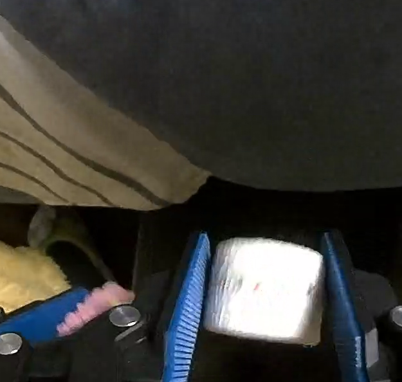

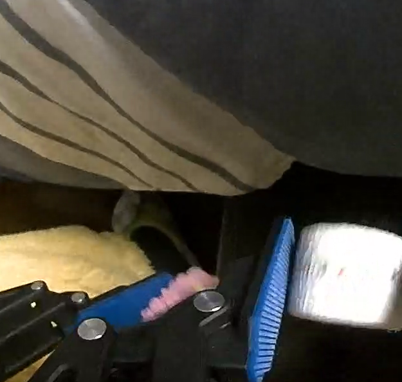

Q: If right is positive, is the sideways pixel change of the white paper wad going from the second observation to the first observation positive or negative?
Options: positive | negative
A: negative
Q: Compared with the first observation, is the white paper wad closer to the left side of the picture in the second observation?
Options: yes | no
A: no
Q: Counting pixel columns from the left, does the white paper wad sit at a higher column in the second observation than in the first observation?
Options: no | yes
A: yes
